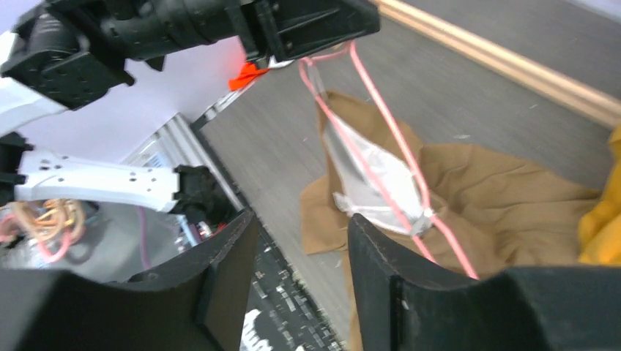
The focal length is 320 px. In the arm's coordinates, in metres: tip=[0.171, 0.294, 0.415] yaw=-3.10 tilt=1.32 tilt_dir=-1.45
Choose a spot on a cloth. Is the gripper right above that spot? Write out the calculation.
Cloth: pixel (600, 245)
Going straight down, the gripper lands at: (385, 293)
Offset right in the image ≈ 0.252 m
Offset up in the image ≈ 0.034 m
Image right, in the arm's axes = (cos(yaw), sin(yaw)) = (cos(-3.10), sin(-3.10)) = (-0.999, -0.042)
Image up, in the arm's axes = (-sin(yaw), cos(yaw)) = (0.042, -0.999)
Move = offset right × image right + offset up × image up = 0.252 × (-0.999, -0.042) + 0.034 × (0.042, -0.999) = (-0.250, -0.045) m
New position = tip + move = (0.171, 0.294) + (-0.250, -0.045) = (-0.079, 0.249) m
Length of the move = √((-0.250)² + (-0.045)²) = 0.254 m
Lined up (within 0.02 m)? 0.254 ≥ 0.02, so no
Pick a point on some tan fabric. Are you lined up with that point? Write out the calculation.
Tan fabric: pixel (512, 208)
Going straight down, the gripper lands at: (385, 293)
Offset right in the image ≈ 0.200 m
Offset up in the image ≈ 0.110 m
Image right, in the arm's axes = (cos(yaw), sin(yaw)) = (cos(-3.10), sin(-3.10)) = (-0.999, -0.042)
Image up, in the arm's axes = (-sin(yaw), cos(yaw)) = (0.042, -0.999)
Move = offset right × image right + offset up × image up = 0.200 × (-0.999, -0.042) + 0.110 × (0.042, -0.999) = (-0.195, -0.118) m
New position = tip + move = (0.171, 0.294) + (-0.195, -0.118) = (-0.024, 0.176) m
Length of the move = √((-0.195)² + (-0.118)²) = 0.228 m
Lined up (within 0.02 m)? 0.228 ≥ 0.02, so no
